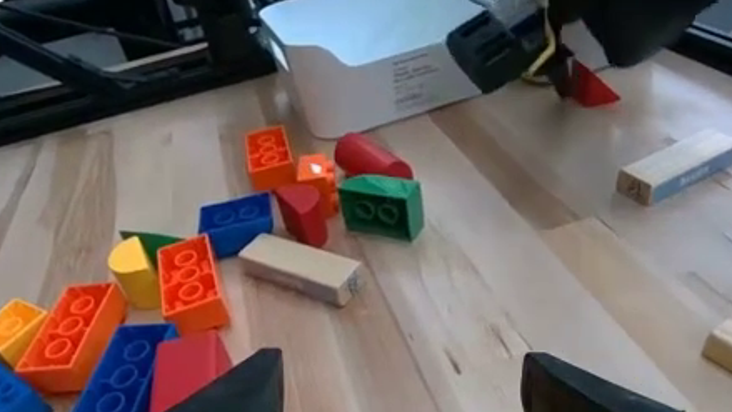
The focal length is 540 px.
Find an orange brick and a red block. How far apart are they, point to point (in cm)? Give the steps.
Orange brick: at (87, 316), depth ≈ 29.9 cm
Red block: at (190, 357), depth ≈ 24.8 cm
Offset across the image ≈ 7.5 cm
Depth offset = 29.9 − 24.8 = 5.1 cm
Total distance = √(offset across the image² + depth offset²) = √(7.5² + 5.1²) = 9.1 cm
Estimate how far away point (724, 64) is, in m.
0.425
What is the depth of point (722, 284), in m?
0.267
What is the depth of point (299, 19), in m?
0.492
